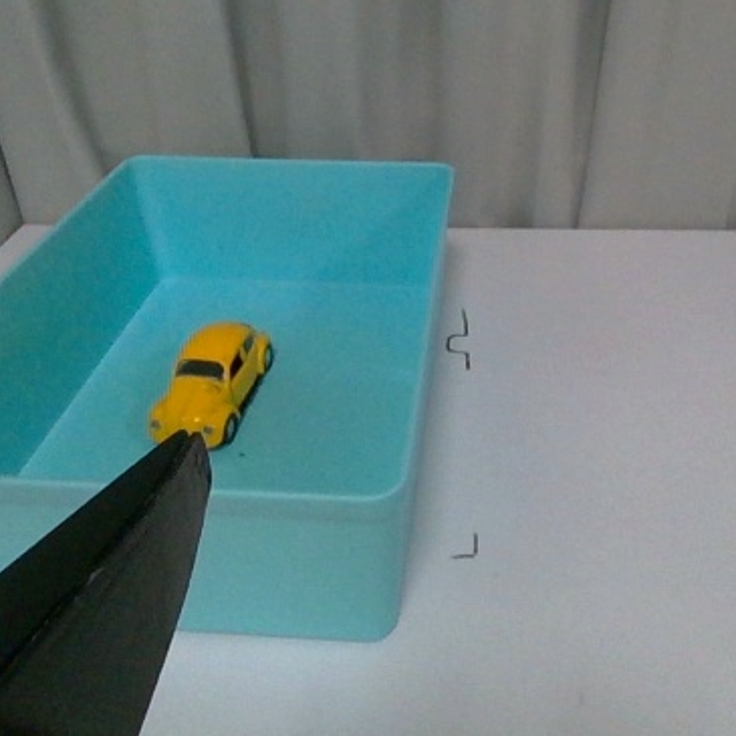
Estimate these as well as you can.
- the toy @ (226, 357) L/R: Left
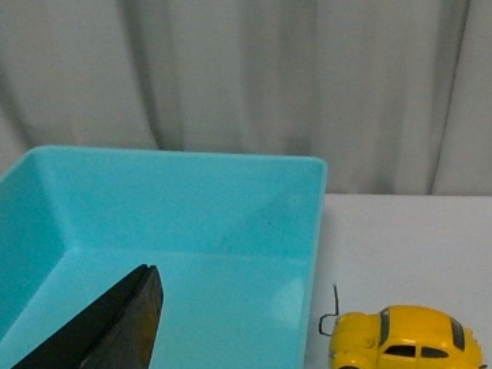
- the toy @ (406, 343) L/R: Right
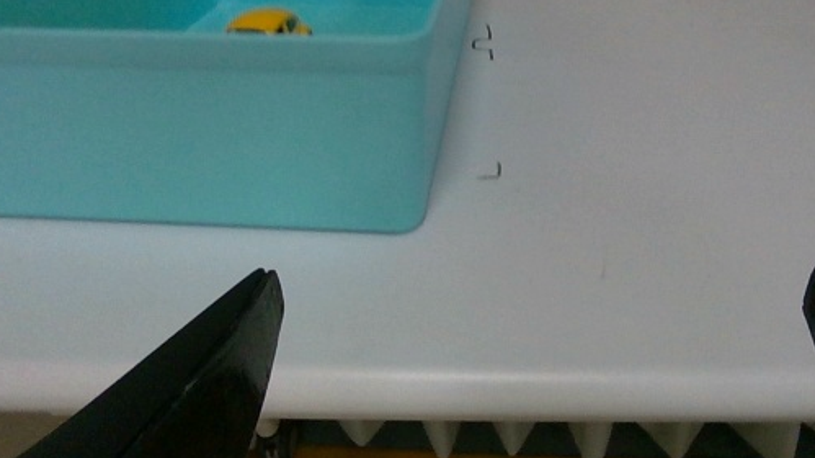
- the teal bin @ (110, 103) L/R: Left
